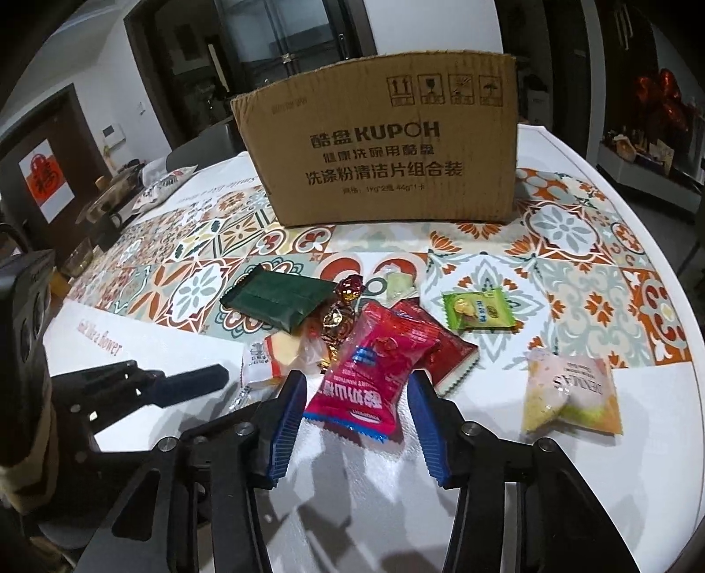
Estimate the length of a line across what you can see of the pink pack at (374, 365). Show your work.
Physical span ≈ 6.1 cm
Edges: (346, 426), (399, 315)
Apparent span = √((399 − 346)² + (426 − 315)²) = 123 px
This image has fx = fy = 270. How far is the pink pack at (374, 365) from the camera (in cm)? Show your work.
Depth = focal length × physical span ÷ apparent span = 270 × 6.1 ÷ 123 = 13.4 cm
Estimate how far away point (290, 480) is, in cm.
12.2
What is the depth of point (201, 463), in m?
0.061
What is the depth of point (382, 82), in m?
0.142
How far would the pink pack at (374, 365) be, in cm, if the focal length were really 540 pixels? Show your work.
Depth = focal length × physical span ÷ apparent span = 540 × 6.1 ÷ 123 = 26.8 cm
